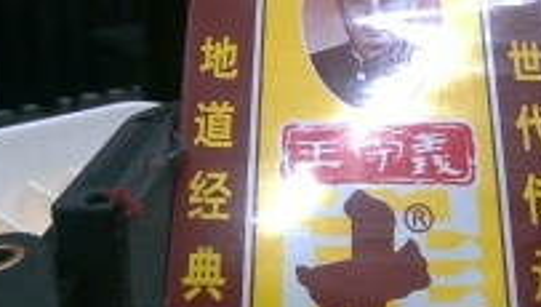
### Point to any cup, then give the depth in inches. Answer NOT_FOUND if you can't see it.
NOT_FOUND

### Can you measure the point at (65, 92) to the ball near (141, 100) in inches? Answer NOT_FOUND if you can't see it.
NOT_FOUND

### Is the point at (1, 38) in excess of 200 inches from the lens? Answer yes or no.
no

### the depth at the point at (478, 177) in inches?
2.9 inches

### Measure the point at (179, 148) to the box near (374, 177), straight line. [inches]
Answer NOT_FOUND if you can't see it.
1.0 inches

